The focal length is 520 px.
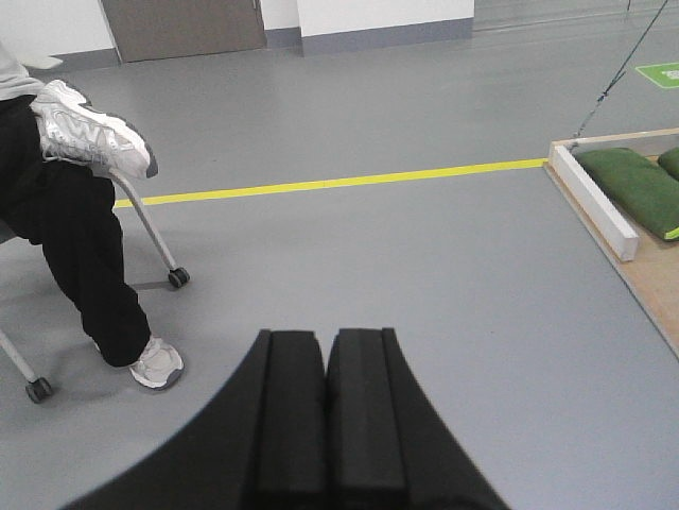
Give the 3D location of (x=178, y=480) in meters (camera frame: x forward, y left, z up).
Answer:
(0.077, 0.022, -0.036)

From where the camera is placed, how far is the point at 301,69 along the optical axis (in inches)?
116.88

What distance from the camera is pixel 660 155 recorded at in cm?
171.3

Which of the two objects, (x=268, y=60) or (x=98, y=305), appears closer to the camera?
(x=98, y=305)

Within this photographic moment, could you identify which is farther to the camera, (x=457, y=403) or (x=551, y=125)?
(x=551, y=125)

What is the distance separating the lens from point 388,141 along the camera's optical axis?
2143mm

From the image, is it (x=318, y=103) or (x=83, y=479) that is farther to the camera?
(x=318, y=103)

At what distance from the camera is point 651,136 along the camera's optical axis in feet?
5.703

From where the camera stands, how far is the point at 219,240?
1718 millimetres

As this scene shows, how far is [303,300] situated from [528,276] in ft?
1.994

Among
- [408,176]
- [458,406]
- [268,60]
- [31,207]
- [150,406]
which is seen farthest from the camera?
[268,60]

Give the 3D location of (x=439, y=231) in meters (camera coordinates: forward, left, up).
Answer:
(1.616, -0.342, 0.006)

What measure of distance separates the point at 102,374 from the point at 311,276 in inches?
23.44

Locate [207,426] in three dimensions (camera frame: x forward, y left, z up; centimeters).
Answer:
(9.2, 2.1, -3.4)

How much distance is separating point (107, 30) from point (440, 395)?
10.426 feet

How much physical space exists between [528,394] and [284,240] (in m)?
0.851

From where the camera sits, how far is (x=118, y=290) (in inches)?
46.19

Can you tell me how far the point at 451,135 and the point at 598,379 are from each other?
1220 mm

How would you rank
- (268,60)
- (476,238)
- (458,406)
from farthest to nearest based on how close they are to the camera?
(268,60), (476,238), (458,406)

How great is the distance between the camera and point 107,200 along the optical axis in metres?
1.115

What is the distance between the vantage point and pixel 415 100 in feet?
8.028

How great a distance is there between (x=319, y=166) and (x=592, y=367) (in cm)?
120.9

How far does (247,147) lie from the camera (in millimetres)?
2254
